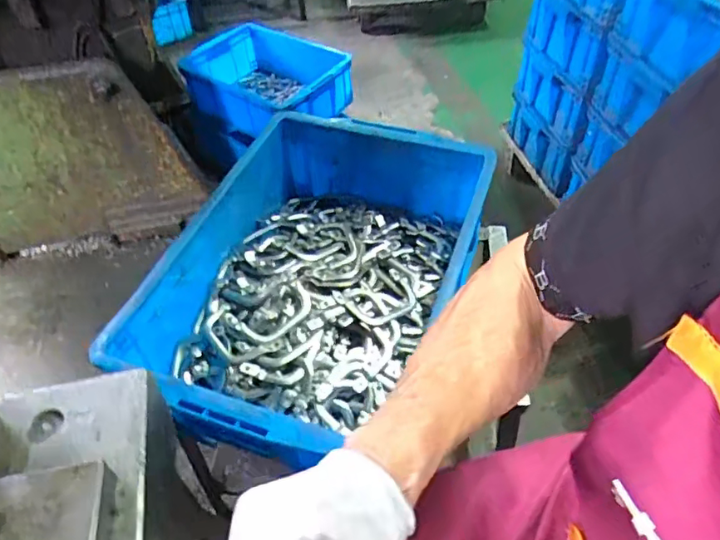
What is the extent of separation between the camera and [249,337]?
698 mm

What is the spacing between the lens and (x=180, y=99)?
1.687m

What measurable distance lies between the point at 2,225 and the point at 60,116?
1.373ft

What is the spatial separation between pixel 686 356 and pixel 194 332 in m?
0.598

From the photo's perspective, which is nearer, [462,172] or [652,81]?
[462,172]

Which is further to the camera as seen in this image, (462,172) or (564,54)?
(564,54)

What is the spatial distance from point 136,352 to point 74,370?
100.5cm

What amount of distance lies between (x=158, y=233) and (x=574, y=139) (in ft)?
4.063

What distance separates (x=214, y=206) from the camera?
0.749 meters

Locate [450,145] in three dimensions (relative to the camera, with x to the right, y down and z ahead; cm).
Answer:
(13.2, -18.2, 80.6)

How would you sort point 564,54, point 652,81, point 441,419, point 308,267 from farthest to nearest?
point 564,54 → point 652,81 → point 308,267 → point 441,419

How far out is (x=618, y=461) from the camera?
0.331 m

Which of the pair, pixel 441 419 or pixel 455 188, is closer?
pixel 441 419

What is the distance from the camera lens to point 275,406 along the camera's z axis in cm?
67.6

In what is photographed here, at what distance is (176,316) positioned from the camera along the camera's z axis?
744mm

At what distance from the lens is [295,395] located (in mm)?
670

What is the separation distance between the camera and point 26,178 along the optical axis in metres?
1.539

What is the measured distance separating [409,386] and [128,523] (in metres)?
0.232

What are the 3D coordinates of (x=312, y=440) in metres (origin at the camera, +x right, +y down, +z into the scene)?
(-0.046, 0.164, 0.526)

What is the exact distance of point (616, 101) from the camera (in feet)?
3.827

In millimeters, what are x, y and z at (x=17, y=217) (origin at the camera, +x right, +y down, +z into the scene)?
(-1008, -156, 1618)

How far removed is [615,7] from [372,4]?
4.047 ft

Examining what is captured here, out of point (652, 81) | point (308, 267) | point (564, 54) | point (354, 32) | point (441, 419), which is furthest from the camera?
point (354, 32)
